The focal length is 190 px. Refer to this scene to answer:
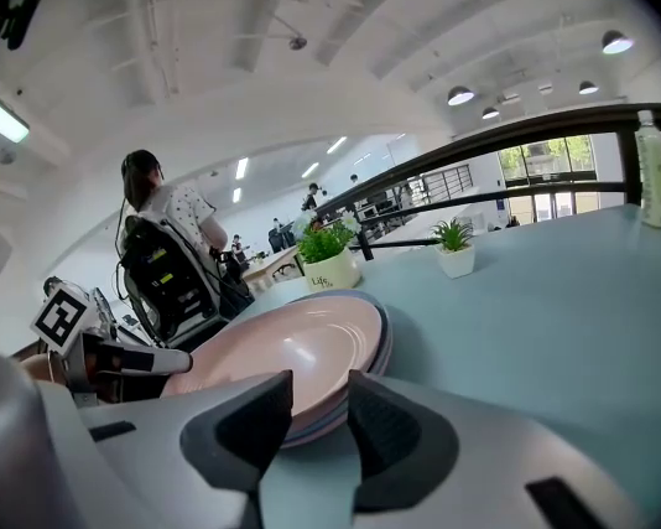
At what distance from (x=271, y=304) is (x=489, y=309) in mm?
477

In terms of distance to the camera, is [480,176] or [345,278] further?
[480,176]

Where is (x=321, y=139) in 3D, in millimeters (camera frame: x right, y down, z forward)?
(-138, -2061, 2799)

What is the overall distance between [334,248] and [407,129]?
16.712 ft

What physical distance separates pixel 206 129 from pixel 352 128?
7.893ft

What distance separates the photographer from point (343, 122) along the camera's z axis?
2925 millimetres

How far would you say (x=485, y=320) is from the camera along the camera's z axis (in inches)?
6.63

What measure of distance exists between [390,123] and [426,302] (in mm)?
4720

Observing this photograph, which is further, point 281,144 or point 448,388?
point 281,144

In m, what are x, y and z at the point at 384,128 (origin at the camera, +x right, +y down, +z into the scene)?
(1.143, -2.889, 3.467)

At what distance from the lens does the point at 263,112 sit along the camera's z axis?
2.206m

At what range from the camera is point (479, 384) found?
112 mm

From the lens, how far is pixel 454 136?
16.418 ft

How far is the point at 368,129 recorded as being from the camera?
10.648 ft

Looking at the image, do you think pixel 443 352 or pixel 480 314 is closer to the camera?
pixel 443 352

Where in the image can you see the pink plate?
(286, 356)

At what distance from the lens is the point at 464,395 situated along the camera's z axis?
0.361 ft

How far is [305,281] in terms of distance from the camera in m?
0.562
